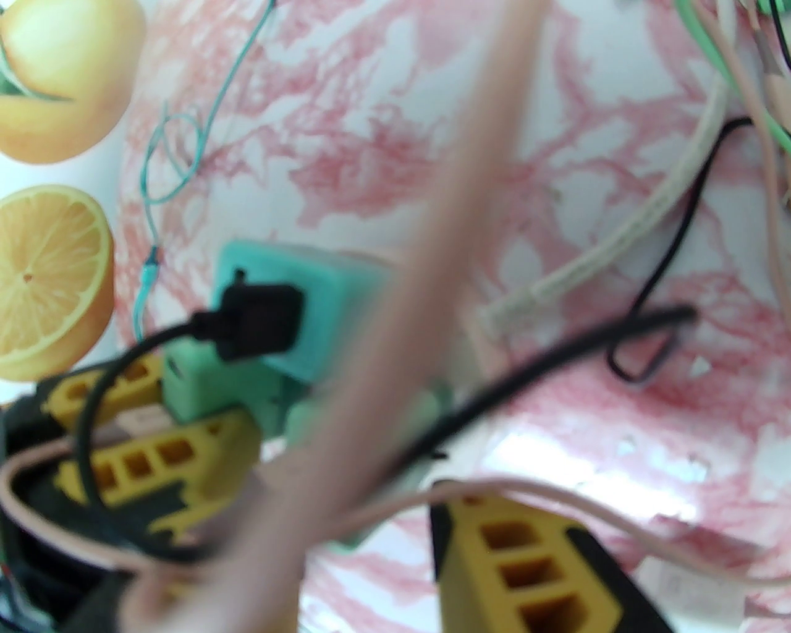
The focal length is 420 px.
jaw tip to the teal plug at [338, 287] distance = 5 centimeters
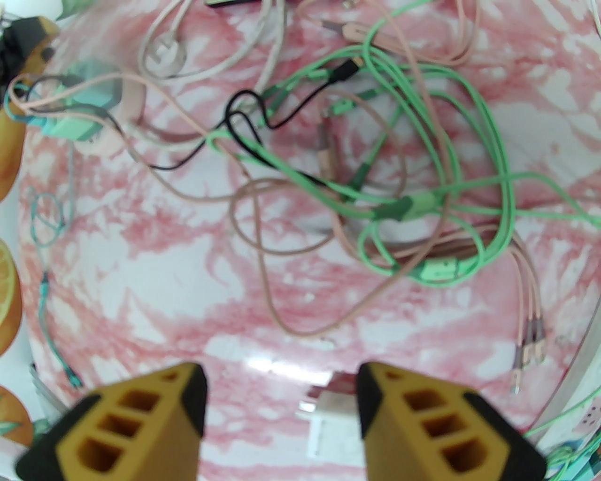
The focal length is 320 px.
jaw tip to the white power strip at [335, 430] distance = 12 centimeters
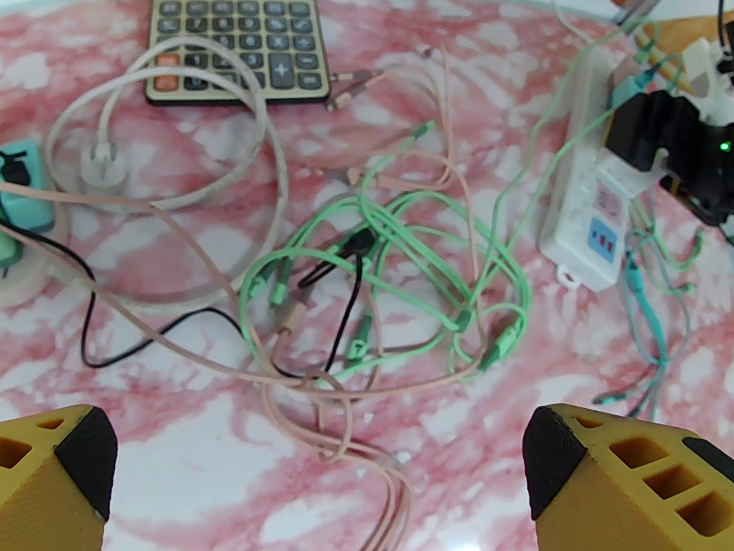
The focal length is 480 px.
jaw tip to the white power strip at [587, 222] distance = 35 centimeters
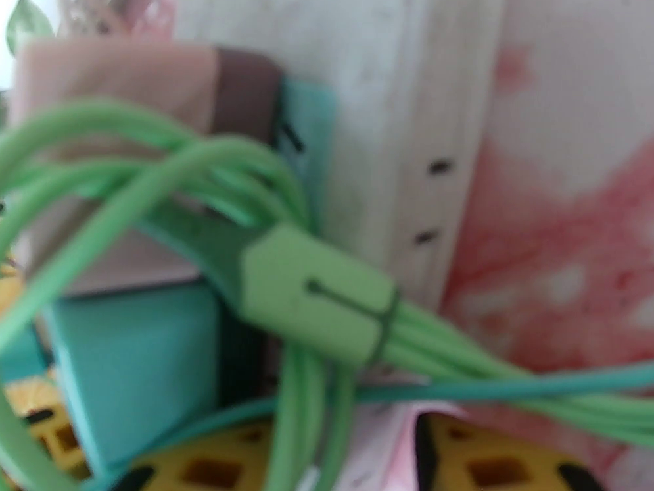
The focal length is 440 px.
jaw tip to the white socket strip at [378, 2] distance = 9 centimeters
